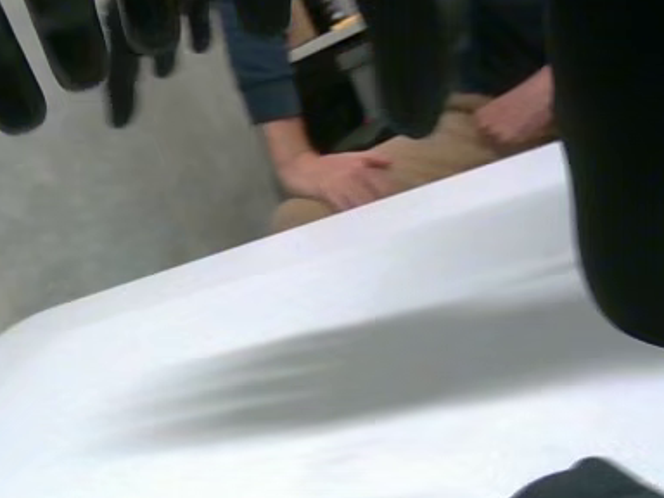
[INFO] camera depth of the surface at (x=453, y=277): 0.404 metres
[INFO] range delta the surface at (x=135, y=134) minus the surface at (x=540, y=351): 0.886 metres
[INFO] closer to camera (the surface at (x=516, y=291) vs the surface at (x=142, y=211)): The surface at (x=516, y=291)
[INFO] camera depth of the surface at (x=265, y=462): 0.298 metres
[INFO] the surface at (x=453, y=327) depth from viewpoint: 0.348 metres
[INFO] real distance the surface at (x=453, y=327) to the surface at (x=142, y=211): 0.889 metres
